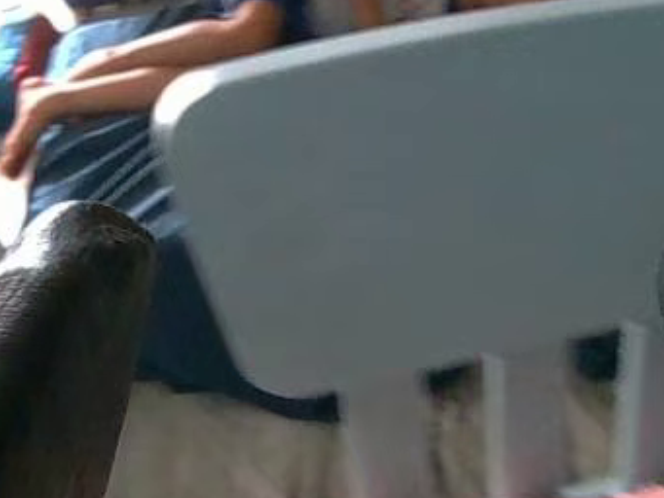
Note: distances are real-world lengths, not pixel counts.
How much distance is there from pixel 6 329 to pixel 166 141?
0.287 metres

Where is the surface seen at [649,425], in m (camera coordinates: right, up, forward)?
(0.200, -0.111, 0.502)

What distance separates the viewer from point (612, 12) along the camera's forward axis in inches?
14.10

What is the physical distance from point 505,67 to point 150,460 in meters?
0.702

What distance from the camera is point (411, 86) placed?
0.355 meters

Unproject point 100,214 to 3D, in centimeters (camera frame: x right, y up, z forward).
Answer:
(-2.8, 0.4, 9.9)

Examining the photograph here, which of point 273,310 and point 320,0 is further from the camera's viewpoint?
point 320,0

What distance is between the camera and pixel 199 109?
0.343 m

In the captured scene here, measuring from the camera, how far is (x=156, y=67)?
1.041 metres

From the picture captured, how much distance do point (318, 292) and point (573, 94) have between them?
0.155m

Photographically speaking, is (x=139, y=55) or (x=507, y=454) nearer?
(x=507, y=454)

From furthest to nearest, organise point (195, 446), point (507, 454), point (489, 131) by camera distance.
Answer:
point (195, 446), point (507, 454), point (489, 131)

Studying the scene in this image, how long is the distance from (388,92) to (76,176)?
0.683 metres

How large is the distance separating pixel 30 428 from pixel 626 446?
51.1 cm

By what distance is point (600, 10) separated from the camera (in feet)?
1.172

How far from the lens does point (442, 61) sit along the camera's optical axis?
352mm

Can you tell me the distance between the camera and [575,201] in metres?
0.401

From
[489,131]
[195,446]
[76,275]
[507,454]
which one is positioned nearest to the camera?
[76,275]

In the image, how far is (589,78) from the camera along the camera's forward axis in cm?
37.0

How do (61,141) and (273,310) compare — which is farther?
(61,141)

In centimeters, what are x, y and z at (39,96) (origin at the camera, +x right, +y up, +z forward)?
(-37.0, 19.4, 101.8)

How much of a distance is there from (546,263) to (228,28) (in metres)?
0.723

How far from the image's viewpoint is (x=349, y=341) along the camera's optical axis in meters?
0.415
